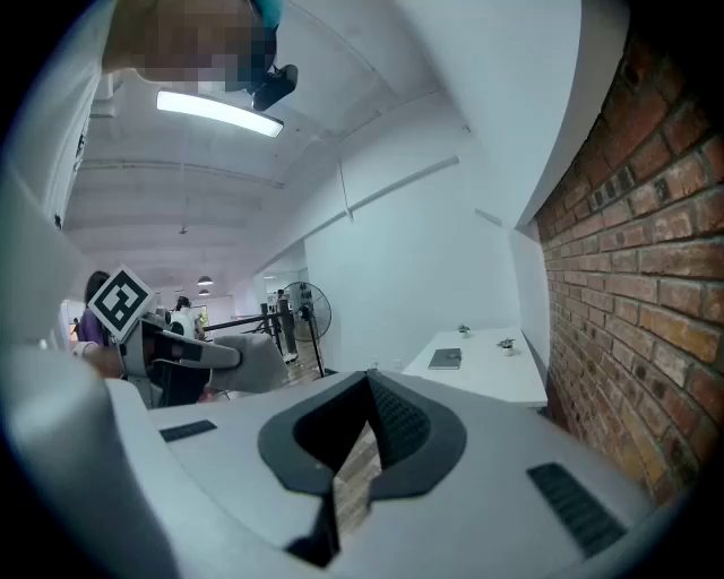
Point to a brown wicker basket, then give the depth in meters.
This photo doesn't show any brown wicker basket.
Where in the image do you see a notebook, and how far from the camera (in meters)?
(445, 359), 0.80 m
